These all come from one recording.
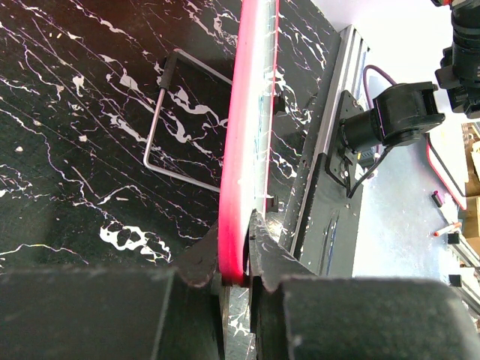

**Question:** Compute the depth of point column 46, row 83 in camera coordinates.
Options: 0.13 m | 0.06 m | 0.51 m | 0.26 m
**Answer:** 0.26 m

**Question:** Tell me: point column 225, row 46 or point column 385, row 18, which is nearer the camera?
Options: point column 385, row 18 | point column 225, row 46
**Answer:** point column 225, row 46

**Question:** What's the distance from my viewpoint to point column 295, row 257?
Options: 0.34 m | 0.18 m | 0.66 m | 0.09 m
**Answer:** 0.09 m

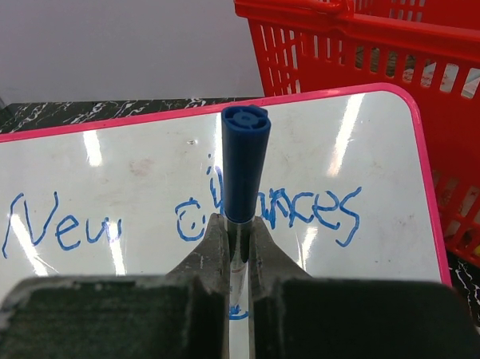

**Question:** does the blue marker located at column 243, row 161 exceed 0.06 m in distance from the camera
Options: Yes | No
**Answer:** Yes

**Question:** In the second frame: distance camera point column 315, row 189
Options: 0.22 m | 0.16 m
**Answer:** 0.22 m

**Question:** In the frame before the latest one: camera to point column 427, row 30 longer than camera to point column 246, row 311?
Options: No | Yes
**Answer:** Yes

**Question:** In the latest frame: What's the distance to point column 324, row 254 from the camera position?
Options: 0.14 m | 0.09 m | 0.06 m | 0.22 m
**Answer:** 0.22 m

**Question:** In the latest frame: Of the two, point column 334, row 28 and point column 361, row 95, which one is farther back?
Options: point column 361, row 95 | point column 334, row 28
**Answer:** point column 334, row 28

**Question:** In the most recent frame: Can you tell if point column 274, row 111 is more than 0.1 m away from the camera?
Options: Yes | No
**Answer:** Yes

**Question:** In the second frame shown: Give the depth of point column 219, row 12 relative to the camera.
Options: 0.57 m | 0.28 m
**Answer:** 0.57 m

